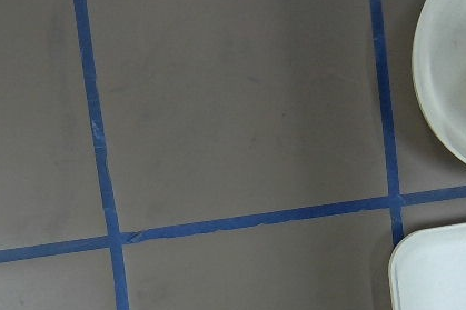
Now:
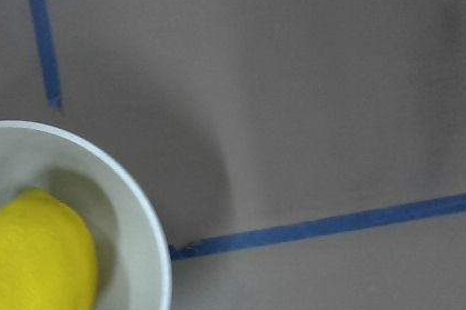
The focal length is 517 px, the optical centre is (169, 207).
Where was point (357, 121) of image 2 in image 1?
[9, 187]
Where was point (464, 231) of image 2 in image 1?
[81, 264]
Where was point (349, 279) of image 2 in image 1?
[5, 295]
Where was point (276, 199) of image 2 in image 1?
out of view
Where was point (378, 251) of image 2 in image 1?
[24, 276]
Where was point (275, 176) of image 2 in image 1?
out of view
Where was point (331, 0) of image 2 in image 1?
out of view
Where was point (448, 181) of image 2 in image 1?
[70, 230]
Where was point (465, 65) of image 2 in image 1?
[80, 153]
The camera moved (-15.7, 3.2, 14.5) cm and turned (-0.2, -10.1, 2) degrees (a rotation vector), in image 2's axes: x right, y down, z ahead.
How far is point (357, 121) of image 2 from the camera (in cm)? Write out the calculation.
In image 1: (9, 187)
Lens distortion: small
With the camera's turn undone = (9, 187) rotated by (0.2, 10.1, -2) degrees = (104, 190)
Disparity in x = 104 − 357 = -253 px
Pixels from centre = 104 − 169 = -65 px
Depth = (focal length × move right − pixels from centre × move ahead) ÷ disparity = (517 × (-15.7) − (-65) × 14.5) ÷ (-253) = (-8116.9 − (-942.5)) ÷ (-253) = -7174.4 ÷ (-253) = 28.4 cm
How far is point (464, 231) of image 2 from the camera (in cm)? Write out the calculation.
In image 1: (81, 264)
Lens distortion: small
With the camera's turn undone = (81, 264) rotated by (0.2, 10.1, -2) degrees = (175, 263)
Disparity in x = 175 − 464 = -289 px
Pixels from centre = 175 − 169 = 6 px
Depth = (focal length × move right − pixels from centre × move ahead) ÷ disparity = (517 × (-15.7) − 6 × 14.5) ÷ (-289) = (-8116.9 − 87) ÷ (-289) = -8203.9 ÷ (-289) = 28.4 cm
